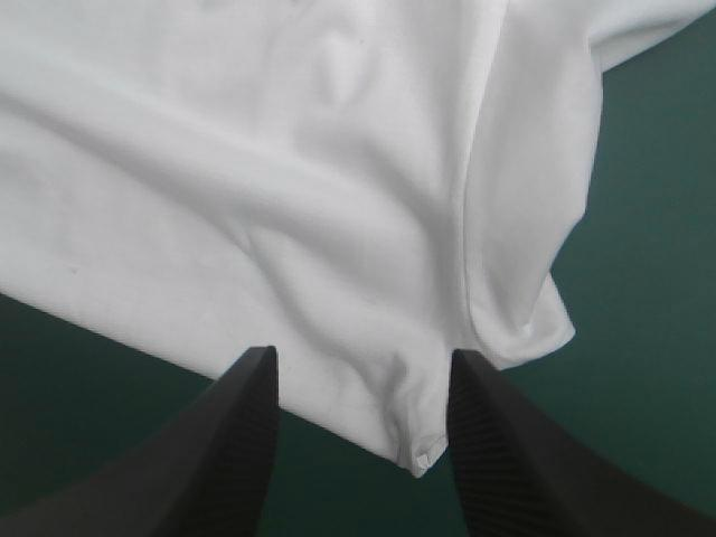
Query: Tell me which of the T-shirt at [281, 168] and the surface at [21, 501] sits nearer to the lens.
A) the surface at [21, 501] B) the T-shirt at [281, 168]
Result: B) the T-shirt at [281, 168]
